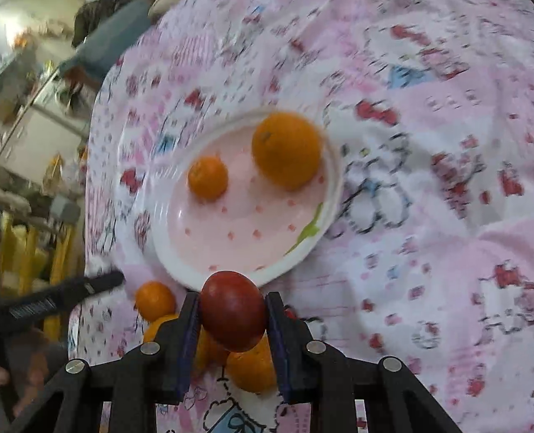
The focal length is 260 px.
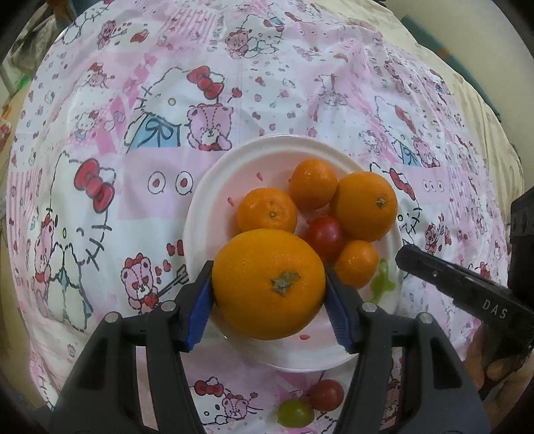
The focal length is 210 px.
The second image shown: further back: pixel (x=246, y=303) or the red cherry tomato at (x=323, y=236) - the red cherry tomato at (x=323, y=236)
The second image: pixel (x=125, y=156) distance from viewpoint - 138 mm
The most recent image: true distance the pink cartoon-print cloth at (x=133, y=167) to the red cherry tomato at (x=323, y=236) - 164 mm
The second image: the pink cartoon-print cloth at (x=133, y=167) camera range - 138 mm
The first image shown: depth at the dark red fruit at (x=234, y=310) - 100 mm
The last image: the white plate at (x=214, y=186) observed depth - 145 mm
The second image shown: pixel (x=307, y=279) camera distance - 92 mm
